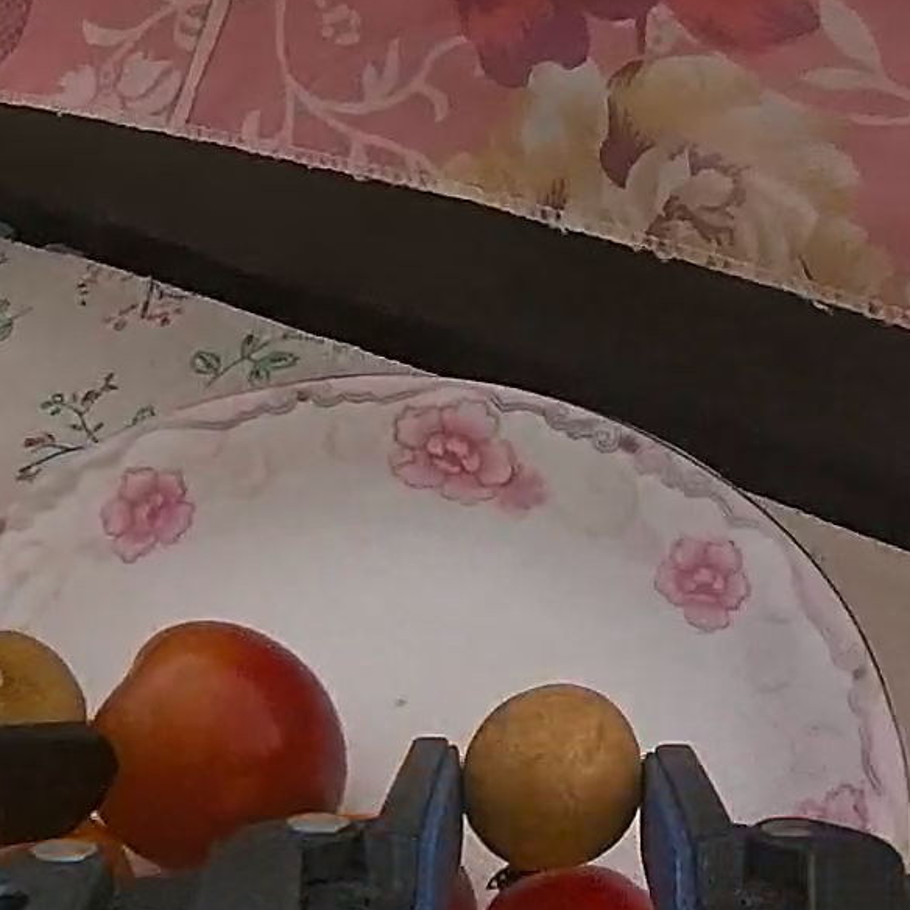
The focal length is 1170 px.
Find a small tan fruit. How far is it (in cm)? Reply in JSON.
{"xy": [552, 776], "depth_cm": 13.6}
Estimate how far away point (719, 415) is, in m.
0.256
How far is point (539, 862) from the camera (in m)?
0.141
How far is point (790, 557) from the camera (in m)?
0.204
